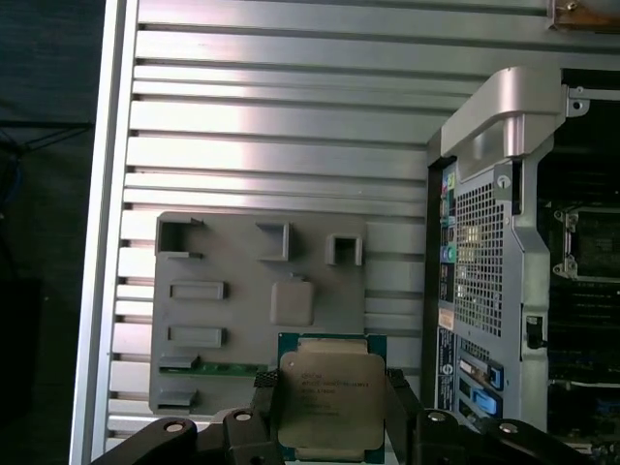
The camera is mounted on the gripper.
In this photo, of the cpu @ (333,404) and the grey fixture tray @ (242,291), the more distant one is the grey fixture tray.
Measured point to point, the slatted table @ (290,97) and the cpu @ (333,404) are 34.3 cm apart.
The camera sees the slatted table @ (290,97) at a depth of 41.6 cm.
From where the picture was taken, the point at (144,394) is about 39.8 cm away.
Measured from the camera, the farther of the point at (577,35) and the computer case @ (485,243) is the point at (577,35).
In camera coordinates, the point at (231,54) has a depth of 41.9 cm.
Taking depth into account, the point at (453,321) and the point at (144,394) are 31.9 cm apart.
Of the point at (227,20) and the point at (453,321), the one in front from the camera's view is the point at (453,321).
